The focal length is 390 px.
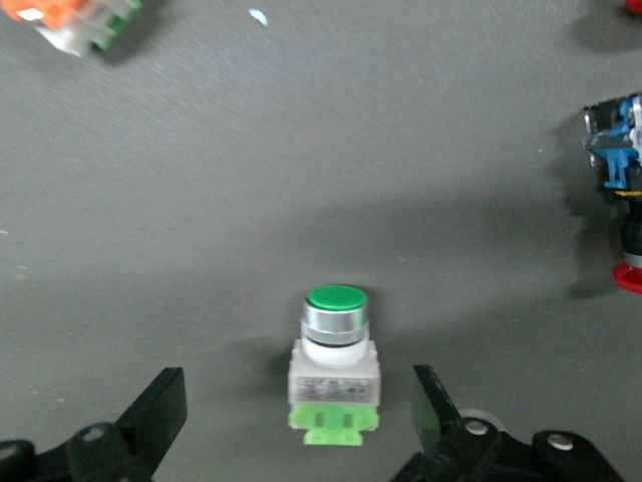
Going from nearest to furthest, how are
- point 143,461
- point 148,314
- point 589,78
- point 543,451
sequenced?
point 543,451, point 143,461, point 589,78, point 148,314

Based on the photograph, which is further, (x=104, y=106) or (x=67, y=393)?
(x=67, y=393)

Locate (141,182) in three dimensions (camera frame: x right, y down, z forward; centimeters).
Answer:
(-7.8, -2.7, 16.5)

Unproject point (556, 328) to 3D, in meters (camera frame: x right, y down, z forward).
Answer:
(0.107, 0.039, 0.178)

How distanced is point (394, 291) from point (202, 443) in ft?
0.415

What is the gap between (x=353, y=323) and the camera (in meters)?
0.155

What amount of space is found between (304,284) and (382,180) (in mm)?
57

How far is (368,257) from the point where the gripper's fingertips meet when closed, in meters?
0.065

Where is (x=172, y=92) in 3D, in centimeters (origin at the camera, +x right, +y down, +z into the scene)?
(-6.1, -6.1, 15.6)

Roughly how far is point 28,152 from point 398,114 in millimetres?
156

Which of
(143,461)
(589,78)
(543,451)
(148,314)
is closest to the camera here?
(543,451)

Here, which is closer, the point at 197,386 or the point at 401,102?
the point at 401,102

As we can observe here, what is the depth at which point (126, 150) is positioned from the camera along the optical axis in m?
0.162

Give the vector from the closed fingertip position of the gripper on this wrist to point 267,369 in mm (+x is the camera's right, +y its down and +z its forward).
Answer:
(-17, -3, 23)

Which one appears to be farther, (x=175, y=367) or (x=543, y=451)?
(x=175, y=367)

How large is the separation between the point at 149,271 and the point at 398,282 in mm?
112

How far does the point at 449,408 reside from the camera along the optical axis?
0.118 metres

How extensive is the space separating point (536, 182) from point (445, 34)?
70mm

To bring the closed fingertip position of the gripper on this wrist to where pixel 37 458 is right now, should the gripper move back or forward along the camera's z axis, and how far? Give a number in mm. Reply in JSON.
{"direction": "back", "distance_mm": 62}

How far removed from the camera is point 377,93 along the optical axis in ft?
0.506

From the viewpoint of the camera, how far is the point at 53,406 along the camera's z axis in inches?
7.68

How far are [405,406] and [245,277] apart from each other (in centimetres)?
10.1

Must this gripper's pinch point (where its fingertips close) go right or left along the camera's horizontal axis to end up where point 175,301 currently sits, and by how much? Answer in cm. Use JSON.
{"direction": "left", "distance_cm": 5.8}

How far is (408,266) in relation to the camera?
0.172 m

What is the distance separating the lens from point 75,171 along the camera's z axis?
0.165m

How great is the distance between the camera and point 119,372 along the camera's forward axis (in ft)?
0.620

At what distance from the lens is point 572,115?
15.5 centimetres
